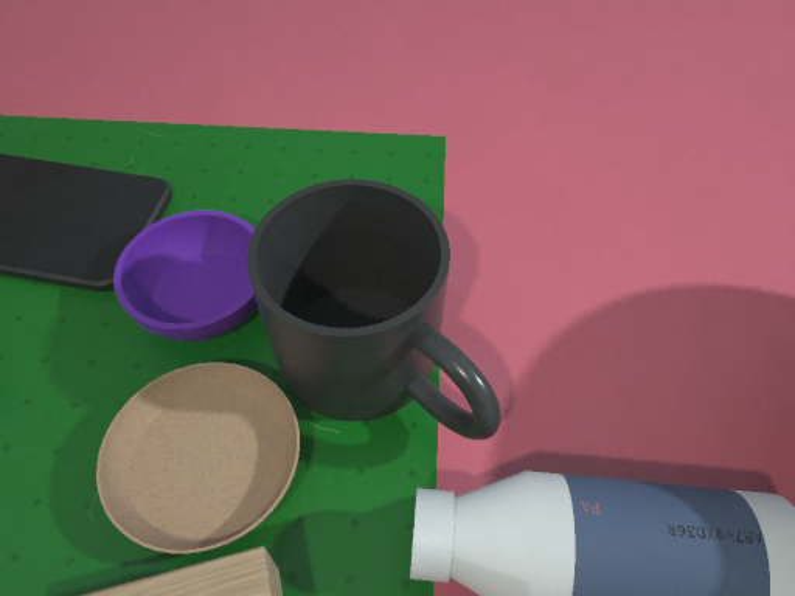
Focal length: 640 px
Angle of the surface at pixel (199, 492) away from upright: 90 deg
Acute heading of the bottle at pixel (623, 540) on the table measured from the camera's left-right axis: 5 deg
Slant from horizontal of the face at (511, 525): 25 deg
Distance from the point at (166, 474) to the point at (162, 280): 10.1 cm
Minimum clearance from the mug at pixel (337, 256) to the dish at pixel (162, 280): 1.0 cm
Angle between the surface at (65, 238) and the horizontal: 0 deg
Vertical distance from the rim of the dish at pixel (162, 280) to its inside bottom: 2.1 cm
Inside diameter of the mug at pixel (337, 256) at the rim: 6.9 cm
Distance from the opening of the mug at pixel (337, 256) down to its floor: 6.9 cm
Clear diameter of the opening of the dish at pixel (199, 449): 7.5 cm
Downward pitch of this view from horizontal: 55 deg
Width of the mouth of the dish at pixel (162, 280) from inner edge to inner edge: 6.3 cm
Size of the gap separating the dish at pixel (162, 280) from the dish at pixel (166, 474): 1.4 cm
